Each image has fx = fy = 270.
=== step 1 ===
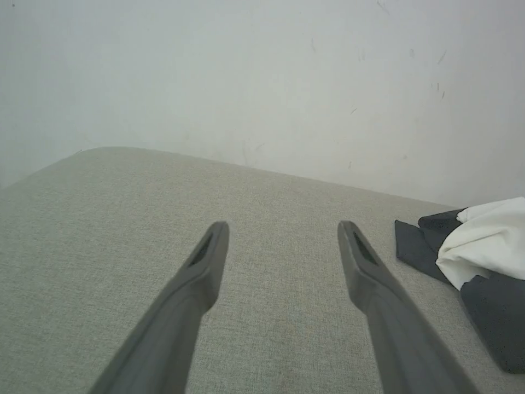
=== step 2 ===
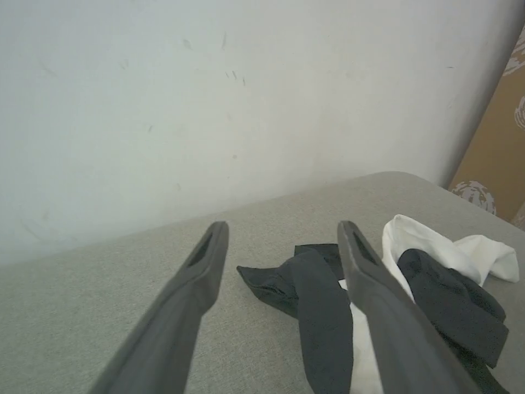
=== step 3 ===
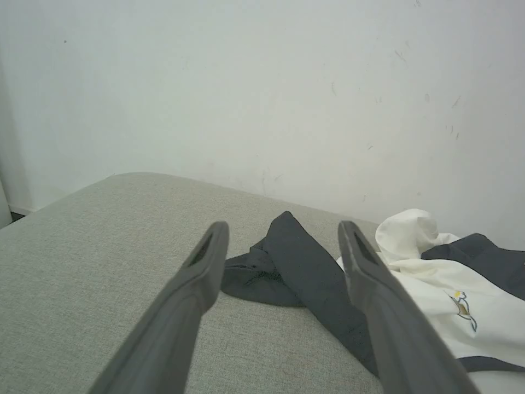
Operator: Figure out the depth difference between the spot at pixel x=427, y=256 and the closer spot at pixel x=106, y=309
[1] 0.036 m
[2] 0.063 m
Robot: [2] 0.063 m
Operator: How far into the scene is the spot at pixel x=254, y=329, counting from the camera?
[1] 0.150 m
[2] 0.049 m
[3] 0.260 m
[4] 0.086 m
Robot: [3] 0.260 m
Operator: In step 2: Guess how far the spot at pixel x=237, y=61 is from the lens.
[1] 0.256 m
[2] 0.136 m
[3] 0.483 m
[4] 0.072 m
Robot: [3] 0.483 m
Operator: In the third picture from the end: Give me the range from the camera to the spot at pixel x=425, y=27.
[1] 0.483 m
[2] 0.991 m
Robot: [1] 0.483 m
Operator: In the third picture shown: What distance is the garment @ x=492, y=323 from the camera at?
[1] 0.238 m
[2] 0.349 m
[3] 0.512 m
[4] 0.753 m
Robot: [1] 0.238 m
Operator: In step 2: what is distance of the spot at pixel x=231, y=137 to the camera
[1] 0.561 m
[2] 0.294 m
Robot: [1] 0.561 m
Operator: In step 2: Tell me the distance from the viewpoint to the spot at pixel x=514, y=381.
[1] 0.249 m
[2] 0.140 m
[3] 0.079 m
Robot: [1] 0.249 m
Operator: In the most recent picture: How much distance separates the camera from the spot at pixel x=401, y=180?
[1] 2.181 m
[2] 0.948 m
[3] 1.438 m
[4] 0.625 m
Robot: [4] 0.625 m
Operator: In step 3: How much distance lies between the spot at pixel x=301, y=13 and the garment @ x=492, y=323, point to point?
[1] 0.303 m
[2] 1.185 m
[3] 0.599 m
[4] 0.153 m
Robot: [3] 0.599 m
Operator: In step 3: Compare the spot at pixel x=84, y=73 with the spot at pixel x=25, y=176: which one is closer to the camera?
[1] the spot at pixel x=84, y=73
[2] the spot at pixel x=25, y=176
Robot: [1] the spot at pixel x=84, y=73
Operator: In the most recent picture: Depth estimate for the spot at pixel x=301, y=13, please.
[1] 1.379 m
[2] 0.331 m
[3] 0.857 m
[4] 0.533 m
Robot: [4] 0.533 m
